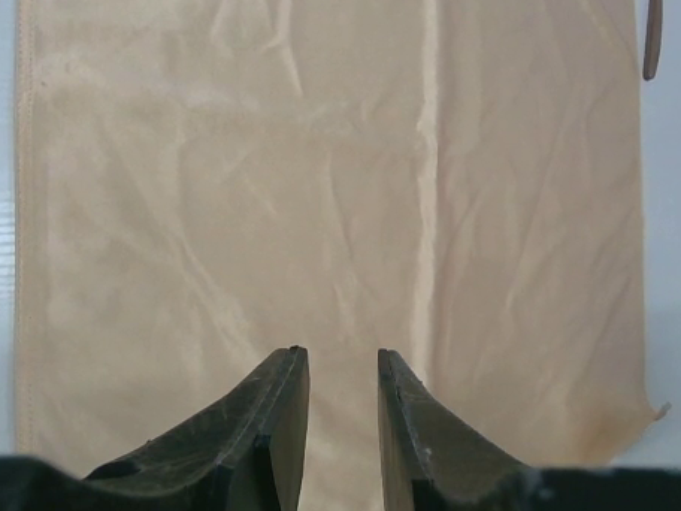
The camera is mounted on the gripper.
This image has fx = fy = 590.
Operator: How far is the spot at <639, 250> from me, looking through this camera? Round it.
Robot: 52 cm
Operator: Between the spot at <403, 347> and the spot at <639, 250>, what's the distance? Round it.
Robot: 28 cm
Operator: please estimate depth for the spot at <666, 435>
Round it.
Robot: 52 cm
